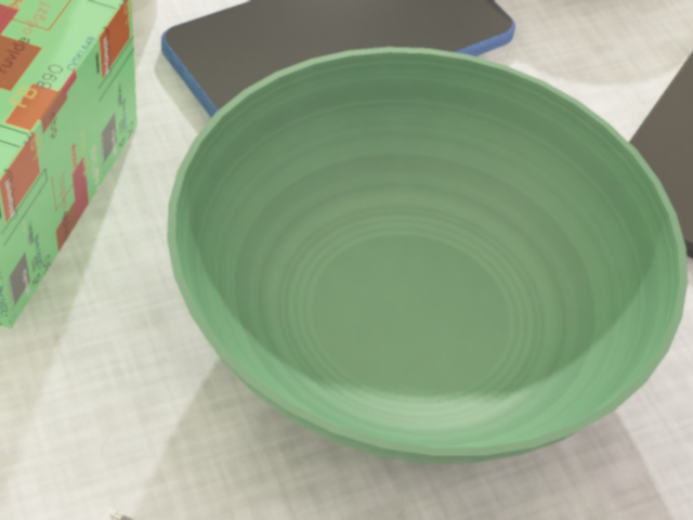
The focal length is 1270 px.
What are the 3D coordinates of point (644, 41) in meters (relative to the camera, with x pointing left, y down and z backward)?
(-0.148, -0.108, -0.630)

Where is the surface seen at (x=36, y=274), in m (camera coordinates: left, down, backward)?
(0.121, 0.006, -0.497)

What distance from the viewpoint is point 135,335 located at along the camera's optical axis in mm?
494

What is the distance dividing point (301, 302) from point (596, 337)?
0.116 m

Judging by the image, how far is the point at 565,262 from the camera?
516 mm

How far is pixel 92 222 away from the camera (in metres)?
0.526

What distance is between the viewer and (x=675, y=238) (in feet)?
1.555

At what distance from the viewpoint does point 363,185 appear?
21.11 inches

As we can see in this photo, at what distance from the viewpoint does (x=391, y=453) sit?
412 millimetres

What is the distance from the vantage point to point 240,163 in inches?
19.88

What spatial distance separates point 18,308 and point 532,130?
0.716 feet

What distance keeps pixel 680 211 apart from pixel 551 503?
156mm

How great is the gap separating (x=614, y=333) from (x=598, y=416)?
2.64 inches

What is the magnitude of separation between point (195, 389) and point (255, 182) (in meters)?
0.088

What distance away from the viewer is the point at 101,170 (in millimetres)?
533

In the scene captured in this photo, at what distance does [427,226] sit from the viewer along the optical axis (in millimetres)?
535

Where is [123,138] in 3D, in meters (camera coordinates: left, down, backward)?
(0.096, -0.052, -0.548)

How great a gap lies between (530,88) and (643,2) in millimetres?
161
